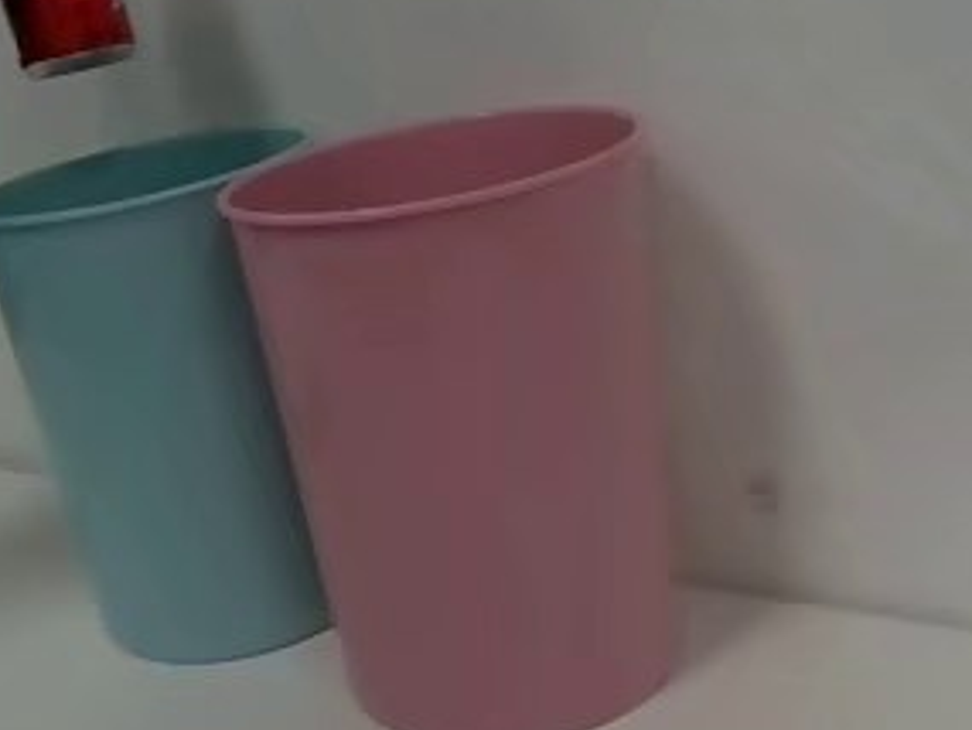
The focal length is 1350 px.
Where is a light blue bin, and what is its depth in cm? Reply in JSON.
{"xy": [155, 400], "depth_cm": 57.2}
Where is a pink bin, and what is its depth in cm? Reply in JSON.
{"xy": [472, 417], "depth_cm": 47.0}
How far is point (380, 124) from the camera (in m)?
0.630
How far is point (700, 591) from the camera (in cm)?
63.5
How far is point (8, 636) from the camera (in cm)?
70.9
